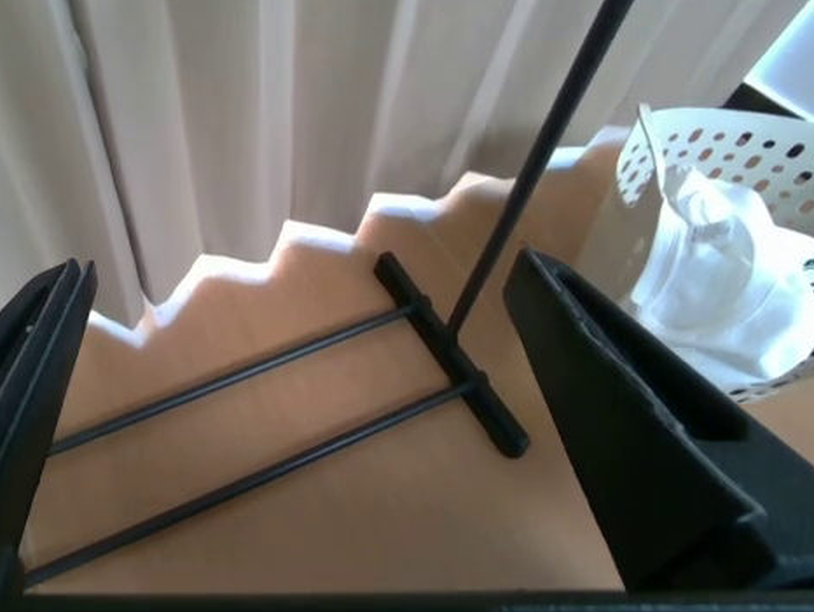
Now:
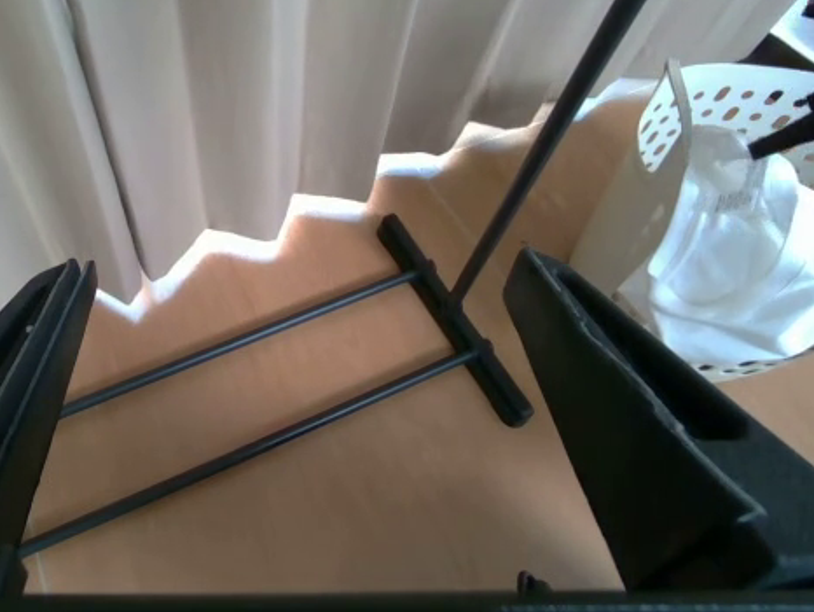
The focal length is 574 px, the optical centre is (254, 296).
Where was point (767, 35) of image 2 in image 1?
[741, 84]
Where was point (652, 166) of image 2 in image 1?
[633, 204]
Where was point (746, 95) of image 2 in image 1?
[718, 137]
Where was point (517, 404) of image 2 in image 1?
[515, 435]
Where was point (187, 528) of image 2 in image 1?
[189, 559]
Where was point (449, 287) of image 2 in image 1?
[445, 320]
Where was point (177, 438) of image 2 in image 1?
[179, 469]
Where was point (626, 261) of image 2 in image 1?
[613, 292]
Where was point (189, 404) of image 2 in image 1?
[192, 436]
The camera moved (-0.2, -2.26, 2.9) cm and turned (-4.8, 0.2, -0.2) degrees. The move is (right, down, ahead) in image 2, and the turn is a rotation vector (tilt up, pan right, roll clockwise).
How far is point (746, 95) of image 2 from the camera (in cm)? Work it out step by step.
Same point in image 1: (718, 137)
Lens distortion: too large to triangulate
Depth ≈ 82.5 cm
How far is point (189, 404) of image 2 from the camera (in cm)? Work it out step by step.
Same point in image 1: (192, 436)
Lens distortion: small
With the camera's turn undone = (192, 436) rotated by (4.8, -0.2, 0.2) degrees = (191, 386)
Parallax in y = 386 − 404 = -18 px
Pixels from centre = 386 − 296 = 90 px
Depth = (focal length × move down − pixels from centre × move ahead) / parallax = (574 × (-2.26) − 90 × 2.9) / (-18) = (-1297.24 − 261) / (-18) = -1558.24 / (-18) = 86.6 cm
